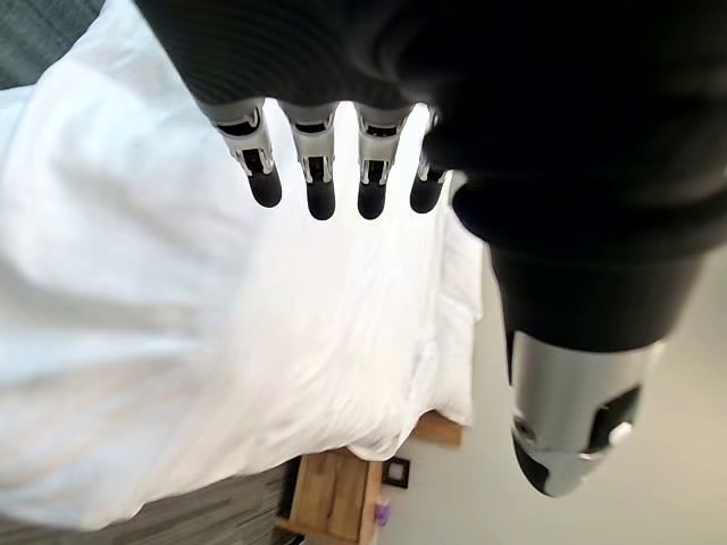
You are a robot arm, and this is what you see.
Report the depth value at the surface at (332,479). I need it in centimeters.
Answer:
137.4 cm
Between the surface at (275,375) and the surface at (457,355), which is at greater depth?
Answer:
the surface at (457,355)
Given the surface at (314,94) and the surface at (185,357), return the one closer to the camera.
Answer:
the surface at (314,94)
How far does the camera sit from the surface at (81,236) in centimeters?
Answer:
20.0 cm
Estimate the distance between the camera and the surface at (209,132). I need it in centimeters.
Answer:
23.6 cm
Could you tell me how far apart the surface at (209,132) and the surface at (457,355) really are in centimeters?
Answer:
100.6 cm
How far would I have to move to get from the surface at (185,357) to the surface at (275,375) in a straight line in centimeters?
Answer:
7.1 cm
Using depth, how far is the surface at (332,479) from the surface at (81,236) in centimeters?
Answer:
139.5 cm
